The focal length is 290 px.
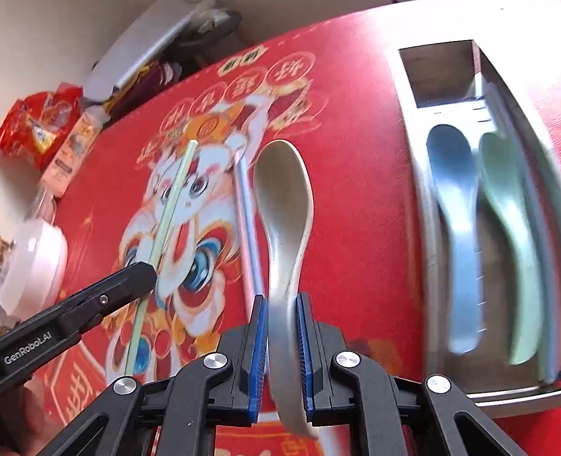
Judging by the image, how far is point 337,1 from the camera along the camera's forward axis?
0.87 meters

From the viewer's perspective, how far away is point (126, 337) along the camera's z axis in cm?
26.4

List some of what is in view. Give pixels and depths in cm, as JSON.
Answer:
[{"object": "blue spoon", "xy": [457, 223], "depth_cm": 14.3}, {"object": "green spoon", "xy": [509, 233], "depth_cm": 13.0}, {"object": "white lidded bowl", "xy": [32, 261], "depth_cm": 35.3}, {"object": "red table", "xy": [355, 87], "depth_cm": 27.6}, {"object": "cream spoon", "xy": [285, 204], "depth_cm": 14.2}]

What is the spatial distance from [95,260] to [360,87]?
423 mm

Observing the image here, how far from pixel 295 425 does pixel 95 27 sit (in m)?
1.40

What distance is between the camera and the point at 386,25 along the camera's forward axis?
1.031 ft

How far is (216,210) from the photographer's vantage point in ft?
0.93

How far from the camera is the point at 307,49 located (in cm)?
36.4

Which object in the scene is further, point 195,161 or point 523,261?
point 195,161

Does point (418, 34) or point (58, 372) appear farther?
point (58, 372)

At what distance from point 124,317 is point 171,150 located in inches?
9.63

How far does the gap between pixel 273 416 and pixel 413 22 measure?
1.508ft

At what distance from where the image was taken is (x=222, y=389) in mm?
69

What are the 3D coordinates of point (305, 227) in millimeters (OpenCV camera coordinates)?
(11, 0, 131)

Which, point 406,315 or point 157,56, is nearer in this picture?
point 406,315

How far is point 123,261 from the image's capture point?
328 millimetres

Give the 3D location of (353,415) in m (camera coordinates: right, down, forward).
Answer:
(0.019, 0.048, 0.062)

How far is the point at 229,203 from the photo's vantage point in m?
0.28
